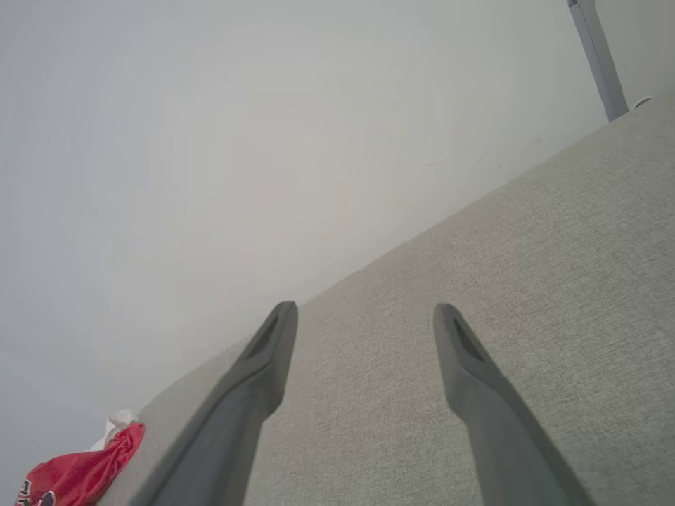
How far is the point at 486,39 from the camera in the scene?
44.6cm

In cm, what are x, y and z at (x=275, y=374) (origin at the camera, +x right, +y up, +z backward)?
(-1.5, -3.0, -8.7)

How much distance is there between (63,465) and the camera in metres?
0.47

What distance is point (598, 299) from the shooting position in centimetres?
19.4

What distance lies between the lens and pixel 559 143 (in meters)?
0.49

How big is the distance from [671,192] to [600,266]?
7.6 cm

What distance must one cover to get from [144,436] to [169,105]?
49.1 centimetres

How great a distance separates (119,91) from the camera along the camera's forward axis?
506 millimetres

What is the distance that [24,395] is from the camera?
0.88 meters

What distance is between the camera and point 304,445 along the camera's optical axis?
26.7 centimetres

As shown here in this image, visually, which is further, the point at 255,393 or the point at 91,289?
the point at 91,289

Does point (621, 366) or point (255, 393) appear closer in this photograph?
point (255, 393)

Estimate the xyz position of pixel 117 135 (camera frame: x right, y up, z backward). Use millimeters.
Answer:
(-333, 178, -542)

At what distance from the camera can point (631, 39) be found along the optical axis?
457 millimetres

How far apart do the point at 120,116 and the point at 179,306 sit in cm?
36.2

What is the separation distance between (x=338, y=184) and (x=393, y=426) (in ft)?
1.32

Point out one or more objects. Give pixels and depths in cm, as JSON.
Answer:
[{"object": "garment", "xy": [80, 470], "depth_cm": 46.6}]

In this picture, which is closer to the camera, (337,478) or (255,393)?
(255,393)
